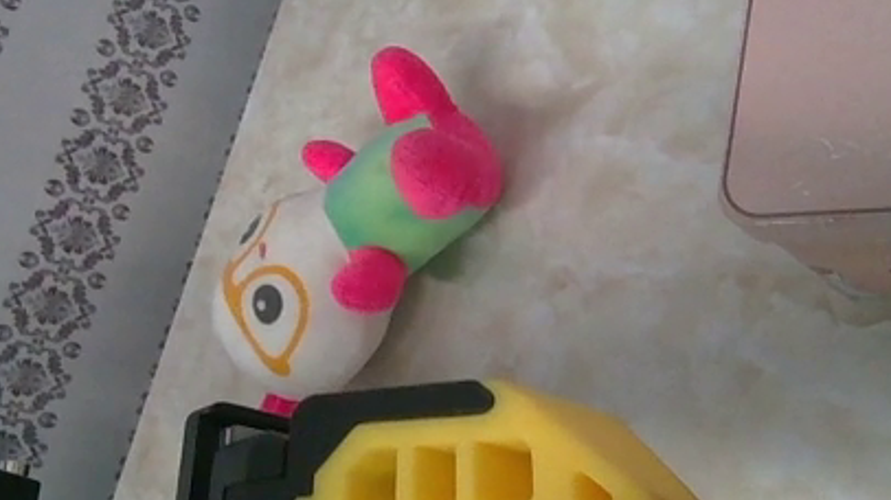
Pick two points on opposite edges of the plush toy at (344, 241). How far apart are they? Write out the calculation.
True span ≈ 18.0 cm
Edges: (242, 367), (454, 106)
Apparent span = √((454 − 242)² + (367 − 106)²) = 336 px
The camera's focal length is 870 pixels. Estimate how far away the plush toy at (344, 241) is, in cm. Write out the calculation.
Depth = focal length × true span / apparent span = 870 × 18.0 / 336 = 46.6 cm
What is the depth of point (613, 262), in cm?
40.0
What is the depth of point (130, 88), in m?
0.705
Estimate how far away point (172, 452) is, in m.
0.625
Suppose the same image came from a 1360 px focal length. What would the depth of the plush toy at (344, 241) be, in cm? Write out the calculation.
Depth = focal length × true span / apparent span = 1360 × 18.0 / 336 = 72.9 cm
